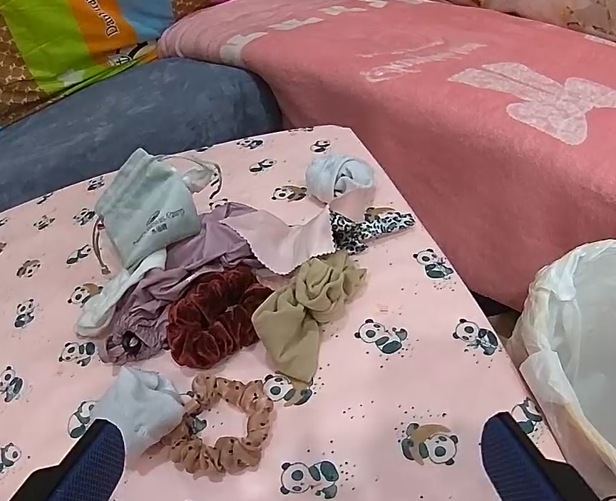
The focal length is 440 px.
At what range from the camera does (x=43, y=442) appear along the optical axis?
0.846 feet

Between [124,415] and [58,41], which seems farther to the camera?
[58,41]

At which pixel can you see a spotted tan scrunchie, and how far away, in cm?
[230,422], 26.4 cm

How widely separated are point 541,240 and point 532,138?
11.7cm

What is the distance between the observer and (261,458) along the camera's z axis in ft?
0.803

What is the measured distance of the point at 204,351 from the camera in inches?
11.22

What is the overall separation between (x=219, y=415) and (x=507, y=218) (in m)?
0.393

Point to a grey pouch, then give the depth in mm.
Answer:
(148, 215), 326 mm

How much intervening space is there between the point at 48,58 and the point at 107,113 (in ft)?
0.868

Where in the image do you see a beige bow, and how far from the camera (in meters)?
(312, 305), 0.282 meters

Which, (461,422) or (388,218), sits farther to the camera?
(388,218)

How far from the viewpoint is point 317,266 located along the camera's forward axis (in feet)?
0.976

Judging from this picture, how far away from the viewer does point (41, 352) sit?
322 millimetres

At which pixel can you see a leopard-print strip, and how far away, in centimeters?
(369,230), 37.2 centimeters

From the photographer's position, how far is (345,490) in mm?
225

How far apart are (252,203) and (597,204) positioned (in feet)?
1.187

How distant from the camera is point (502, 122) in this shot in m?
0.460

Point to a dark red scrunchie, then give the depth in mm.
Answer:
(212, 319), 304 mm

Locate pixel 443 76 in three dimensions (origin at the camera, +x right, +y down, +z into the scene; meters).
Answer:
(0.189, -0.247, 0.563)

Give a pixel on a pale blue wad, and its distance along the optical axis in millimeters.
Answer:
[137,408], 233 millimeters

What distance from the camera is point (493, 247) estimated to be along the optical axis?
514 millimetres

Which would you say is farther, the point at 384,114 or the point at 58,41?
the point at 58,41

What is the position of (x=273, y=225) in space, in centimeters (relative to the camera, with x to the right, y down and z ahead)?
(-2.8, -2.0, 36.0)
